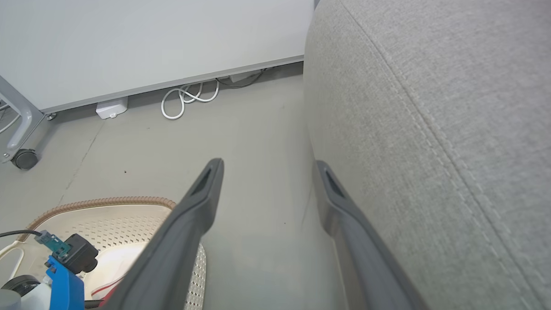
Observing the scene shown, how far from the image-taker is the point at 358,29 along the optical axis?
0.708ft

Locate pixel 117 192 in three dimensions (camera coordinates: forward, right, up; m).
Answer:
(0.544, -0.395, -0.093)

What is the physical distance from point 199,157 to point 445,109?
54.5cm

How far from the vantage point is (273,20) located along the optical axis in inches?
23.17

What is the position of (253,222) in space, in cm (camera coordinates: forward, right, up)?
(46.0, -4.6, -13.8)

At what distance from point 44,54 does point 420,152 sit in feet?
2.892

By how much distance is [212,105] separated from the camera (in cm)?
71.0

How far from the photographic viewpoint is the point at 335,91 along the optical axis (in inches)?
8.99

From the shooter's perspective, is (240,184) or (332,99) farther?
(240,184)

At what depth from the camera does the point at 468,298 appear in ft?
0.309

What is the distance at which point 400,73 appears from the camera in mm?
159

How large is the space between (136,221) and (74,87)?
570mm

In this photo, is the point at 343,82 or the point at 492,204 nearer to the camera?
the point at 492,204

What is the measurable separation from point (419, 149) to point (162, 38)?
2.198 ft

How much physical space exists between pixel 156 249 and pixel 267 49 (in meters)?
0.676

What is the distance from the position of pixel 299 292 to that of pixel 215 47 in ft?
2.057

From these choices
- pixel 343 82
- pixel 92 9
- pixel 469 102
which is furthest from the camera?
pixel 92 9

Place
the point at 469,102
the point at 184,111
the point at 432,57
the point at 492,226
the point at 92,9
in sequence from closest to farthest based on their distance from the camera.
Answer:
1. the point at 492,226
2. the point at 469,102
3. the point at 432,57
4. the point at 92,9
5. the point at 184,111

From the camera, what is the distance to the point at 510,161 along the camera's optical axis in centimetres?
10.1

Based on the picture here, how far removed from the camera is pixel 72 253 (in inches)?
9.30

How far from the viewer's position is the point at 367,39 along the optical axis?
0.200 metres

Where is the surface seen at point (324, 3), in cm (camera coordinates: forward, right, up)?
(30.9, 6.9, 21.2)

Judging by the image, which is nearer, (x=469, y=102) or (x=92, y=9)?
(x=469, y=102)
